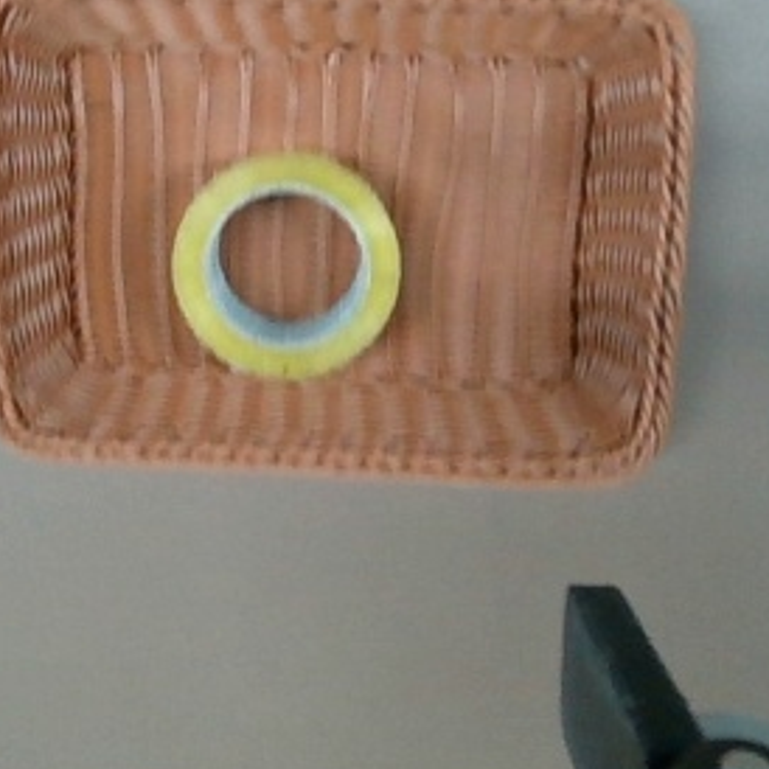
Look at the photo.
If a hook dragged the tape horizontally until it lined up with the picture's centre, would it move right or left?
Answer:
right
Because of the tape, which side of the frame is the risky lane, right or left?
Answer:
left
